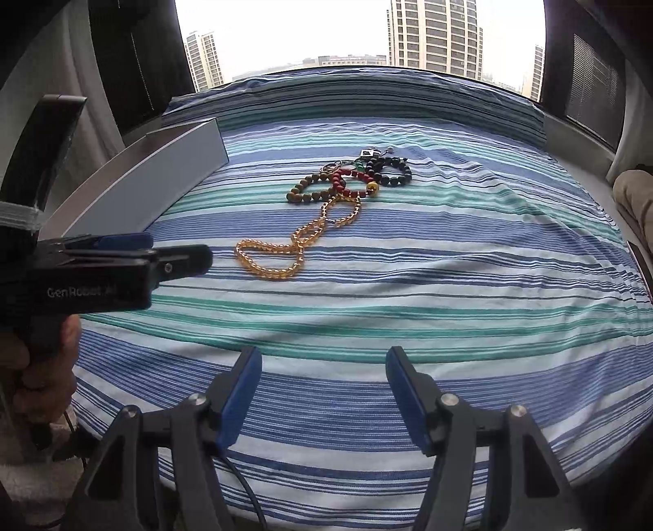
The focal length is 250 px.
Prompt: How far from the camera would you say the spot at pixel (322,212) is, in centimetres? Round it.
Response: The camera is 28 centimetres from the spot at pixel (322,212).

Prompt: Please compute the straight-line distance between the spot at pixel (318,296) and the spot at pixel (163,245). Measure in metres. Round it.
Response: Straight line: 0.24 metres.

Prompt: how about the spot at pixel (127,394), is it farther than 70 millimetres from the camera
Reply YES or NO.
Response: YES

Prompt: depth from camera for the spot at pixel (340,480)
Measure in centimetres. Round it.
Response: Around 13 centimetres.

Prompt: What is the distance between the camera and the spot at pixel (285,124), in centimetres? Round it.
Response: I'd say 54 centimetres.

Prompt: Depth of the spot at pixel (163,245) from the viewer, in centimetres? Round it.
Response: The spot at pixel (163,245) sits about 29 centimetres away.

